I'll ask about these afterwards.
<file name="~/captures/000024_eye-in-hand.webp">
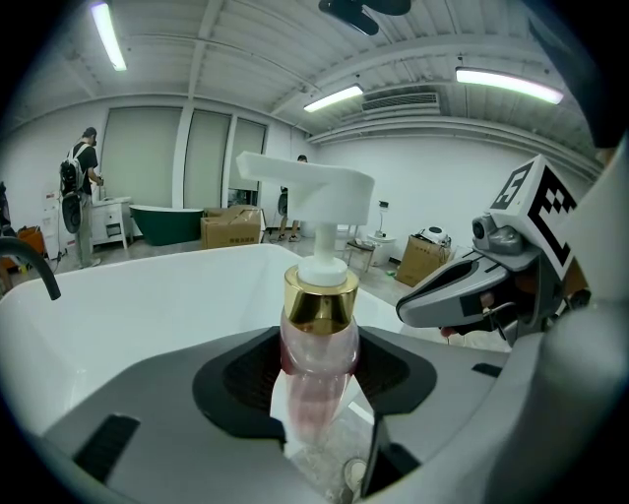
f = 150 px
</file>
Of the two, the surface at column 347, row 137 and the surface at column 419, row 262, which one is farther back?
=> surface at column 347, row 137
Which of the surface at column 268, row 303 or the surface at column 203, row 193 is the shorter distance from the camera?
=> surface at column 268, row 303
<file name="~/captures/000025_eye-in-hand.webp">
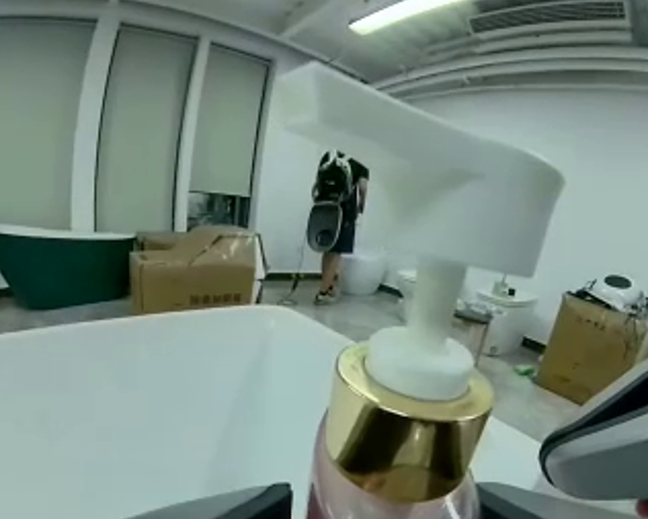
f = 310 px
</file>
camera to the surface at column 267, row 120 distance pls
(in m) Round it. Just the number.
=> 3.6
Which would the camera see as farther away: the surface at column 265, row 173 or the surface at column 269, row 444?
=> surface at column 265, row 173
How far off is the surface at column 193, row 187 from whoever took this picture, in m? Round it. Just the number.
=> 3.4
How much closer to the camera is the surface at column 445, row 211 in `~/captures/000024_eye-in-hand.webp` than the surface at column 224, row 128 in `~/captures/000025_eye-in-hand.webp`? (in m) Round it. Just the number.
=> 1.4
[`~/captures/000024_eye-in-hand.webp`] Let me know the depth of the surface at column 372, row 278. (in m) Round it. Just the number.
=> 2.1
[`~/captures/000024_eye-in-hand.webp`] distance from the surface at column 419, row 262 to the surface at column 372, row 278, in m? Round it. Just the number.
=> 0.7
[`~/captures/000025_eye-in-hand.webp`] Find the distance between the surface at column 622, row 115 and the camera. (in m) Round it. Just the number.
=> 1.9
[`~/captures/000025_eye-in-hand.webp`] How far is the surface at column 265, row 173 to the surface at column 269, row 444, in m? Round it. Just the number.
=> 3.4
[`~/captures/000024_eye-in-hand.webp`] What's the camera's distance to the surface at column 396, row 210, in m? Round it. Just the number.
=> 2.7
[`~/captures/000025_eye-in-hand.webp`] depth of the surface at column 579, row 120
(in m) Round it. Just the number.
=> 2.2
